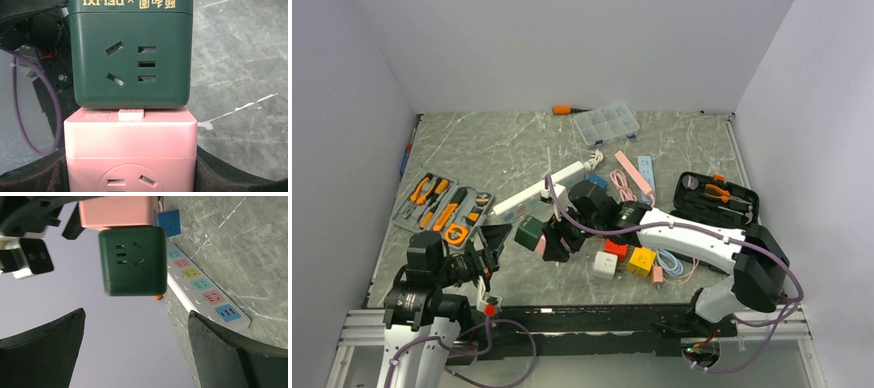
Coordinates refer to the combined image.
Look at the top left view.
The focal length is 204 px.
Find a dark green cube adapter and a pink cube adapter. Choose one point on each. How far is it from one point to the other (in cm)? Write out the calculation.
Dark green cube adapter: pixel (131, 56), depth ≈ 8.9 cm
Pink cube adapter: pixel (131, 141), depth ≈ 8.6 cm
Difference in the image plane ≈ 3.7 cm
Depth difference = 8.9 - 8.6 = 0.3 cm
Straight-line distance = sqrt(difference in the image plane^2 + depth difference^2) = sqrt(3.7^2 + 0.3^2) = 3.7 cm
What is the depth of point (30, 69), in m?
0.380
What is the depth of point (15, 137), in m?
0.411
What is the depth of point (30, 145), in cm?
39.1
